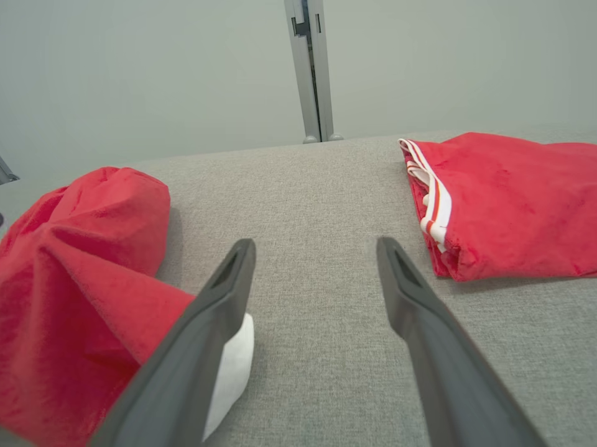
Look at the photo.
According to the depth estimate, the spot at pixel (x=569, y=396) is 15.0 cm from the camera.
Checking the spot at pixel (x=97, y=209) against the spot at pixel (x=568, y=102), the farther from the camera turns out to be the spot at pixel (x=568, y=102).
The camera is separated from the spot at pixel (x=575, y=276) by 19.5 cm.
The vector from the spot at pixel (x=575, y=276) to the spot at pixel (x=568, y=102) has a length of 71.9 cm.
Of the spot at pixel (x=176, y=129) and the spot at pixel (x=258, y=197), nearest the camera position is the spot at pixel (x=258, y=197).
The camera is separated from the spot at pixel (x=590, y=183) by 22.7 cm.
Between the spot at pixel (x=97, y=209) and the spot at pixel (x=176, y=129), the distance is 72.2 cm.
